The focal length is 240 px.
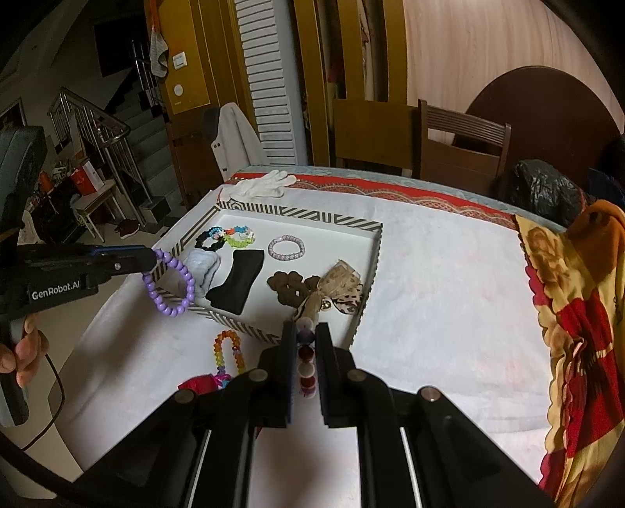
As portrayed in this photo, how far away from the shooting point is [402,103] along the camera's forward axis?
0.726m

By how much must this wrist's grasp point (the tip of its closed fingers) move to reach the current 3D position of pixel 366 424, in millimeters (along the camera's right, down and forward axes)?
(17, 7, -74)

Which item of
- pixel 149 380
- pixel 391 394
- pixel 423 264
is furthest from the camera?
pixel 423 264

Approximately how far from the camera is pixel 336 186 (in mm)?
525

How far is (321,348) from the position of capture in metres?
0.098

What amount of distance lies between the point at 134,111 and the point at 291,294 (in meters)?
3.792

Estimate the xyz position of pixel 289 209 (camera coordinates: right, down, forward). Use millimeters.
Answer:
(-22, -102, 416)

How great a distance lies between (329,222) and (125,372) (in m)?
0.415

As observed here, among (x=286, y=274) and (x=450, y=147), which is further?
(x=450, y=147)

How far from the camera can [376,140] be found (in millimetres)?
841

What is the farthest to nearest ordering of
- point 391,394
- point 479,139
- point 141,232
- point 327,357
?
point 141,232 > point 479,139 > point 327,357 > point 391,394

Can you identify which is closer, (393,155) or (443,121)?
(443,121)

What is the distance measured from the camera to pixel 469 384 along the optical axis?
21.1 centimetres

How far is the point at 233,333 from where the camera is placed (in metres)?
0.294

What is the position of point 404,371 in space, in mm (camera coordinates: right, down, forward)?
(119, 121, 241)

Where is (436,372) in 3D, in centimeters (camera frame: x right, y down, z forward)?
(15.9, 12.6, 23.2)

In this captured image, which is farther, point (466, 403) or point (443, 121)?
point (443, 121)

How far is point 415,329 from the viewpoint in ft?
0.905

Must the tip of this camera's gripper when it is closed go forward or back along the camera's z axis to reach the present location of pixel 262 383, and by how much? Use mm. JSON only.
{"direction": "back", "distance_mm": 55}

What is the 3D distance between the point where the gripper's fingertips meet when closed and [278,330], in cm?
17.7

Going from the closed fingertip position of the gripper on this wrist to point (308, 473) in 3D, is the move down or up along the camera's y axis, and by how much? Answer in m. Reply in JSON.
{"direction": "down", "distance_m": 0.174}

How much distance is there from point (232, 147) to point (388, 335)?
99.1 cm

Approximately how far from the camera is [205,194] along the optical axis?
1.138 m

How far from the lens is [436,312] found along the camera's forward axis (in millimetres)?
286

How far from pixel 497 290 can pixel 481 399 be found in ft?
0.601

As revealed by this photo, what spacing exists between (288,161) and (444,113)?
2.563 feet

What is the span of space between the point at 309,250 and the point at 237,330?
0.560ft
